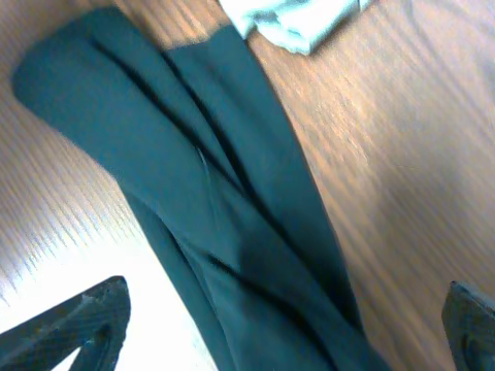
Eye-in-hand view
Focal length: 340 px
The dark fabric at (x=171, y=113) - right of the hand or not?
no
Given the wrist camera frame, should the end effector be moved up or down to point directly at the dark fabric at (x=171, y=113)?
up
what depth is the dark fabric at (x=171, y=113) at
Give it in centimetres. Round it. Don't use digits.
twenty-four centimetres
